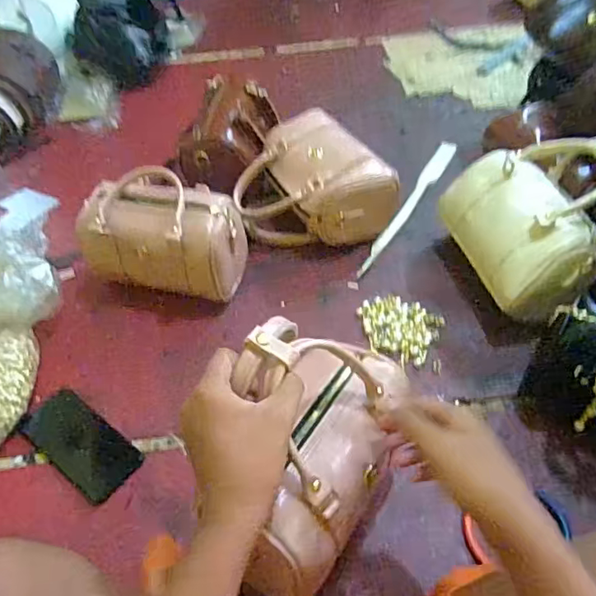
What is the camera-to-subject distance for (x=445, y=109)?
1.194 metres

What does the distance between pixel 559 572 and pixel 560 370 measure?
342 millimetres

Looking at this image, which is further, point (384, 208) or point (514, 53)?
point (514, 53)

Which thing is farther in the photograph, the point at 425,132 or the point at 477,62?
the point at 477,62

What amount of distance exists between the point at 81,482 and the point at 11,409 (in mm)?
134

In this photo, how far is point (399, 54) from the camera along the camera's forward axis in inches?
53.88

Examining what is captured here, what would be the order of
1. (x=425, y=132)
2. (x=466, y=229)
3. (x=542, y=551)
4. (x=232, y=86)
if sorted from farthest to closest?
1. (x=425, y=132)
2. (x=232, y=86)
3. (x=466, y=229)
4. (x=542, y=551)

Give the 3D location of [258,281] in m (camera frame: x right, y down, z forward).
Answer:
(-0.064, -0.026, 0.885)

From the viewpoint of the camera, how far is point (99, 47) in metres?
1.353

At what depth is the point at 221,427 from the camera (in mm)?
391

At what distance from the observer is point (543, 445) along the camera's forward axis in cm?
68.8

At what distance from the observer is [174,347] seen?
830mm

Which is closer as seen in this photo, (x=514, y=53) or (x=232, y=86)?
(x=232, y=86)

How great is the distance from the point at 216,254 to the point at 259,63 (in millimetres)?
804

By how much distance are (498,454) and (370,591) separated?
285 mm

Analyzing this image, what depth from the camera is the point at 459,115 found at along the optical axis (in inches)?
47.43

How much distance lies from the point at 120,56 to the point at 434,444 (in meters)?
1.283

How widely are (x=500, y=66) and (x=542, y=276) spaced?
33.15 inches

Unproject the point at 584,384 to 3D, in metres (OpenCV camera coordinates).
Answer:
(0.325, 0.098, 0.625)

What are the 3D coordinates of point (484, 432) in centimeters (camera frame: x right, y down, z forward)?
(14.2, 10.2, 41.9)

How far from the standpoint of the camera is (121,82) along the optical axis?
1.344m

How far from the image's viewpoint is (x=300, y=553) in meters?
0.443

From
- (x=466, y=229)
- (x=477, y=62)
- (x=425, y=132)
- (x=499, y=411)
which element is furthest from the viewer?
(x=477, y=62)
